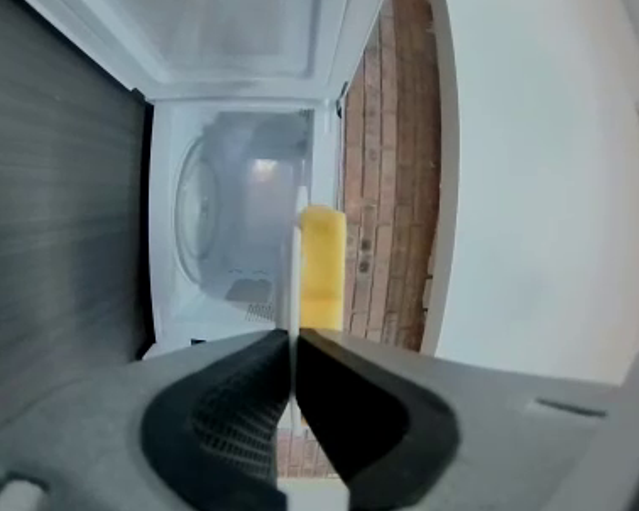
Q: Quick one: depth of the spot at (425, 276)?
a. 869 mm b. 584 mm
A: a.
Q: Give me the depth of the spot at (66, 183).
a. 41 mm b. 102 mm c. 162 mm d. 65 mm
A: c.
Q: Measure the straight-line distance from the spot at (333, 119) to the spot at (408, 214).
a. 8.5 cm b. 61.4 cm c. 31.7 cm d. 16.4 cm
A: b.
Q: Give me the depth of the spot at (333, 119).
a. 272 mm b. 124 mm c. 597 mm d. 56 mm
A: a.
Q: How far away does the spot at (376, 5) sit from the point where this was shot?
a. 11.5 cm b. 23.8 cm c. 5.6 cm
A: a.
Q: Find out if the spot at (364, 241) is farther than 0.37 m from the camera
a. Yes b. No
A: a.
